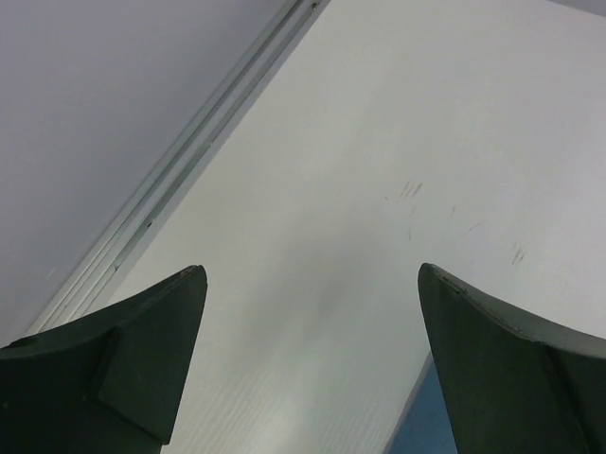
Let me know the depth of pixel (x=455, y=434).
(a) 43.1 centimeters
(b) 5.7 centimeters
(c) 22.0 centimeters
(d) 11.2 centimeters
(d) 11.2 centimeters

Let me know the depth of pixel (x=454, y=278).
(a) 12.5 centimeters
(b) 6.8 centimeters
(a) 12.5 centimeters

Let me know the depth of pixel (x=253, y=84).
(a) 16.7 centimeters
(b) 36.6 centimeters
(b) 36.6 centimeters

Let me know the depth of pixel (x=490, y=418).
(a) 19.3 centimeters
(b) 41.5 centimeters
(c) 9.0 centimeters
(c) 9.0 centimeters

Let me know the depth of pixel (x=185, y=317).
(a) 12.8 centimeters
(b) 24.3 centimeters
(a) 12.8 centimeters

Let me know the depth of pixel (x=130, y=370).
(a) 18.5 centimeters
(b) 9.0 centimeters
(b) 9.0 centimeters

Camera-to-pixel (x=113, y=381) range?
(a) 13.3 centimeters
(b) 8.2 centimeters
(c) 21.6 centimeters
(b) 8.2 centimeters

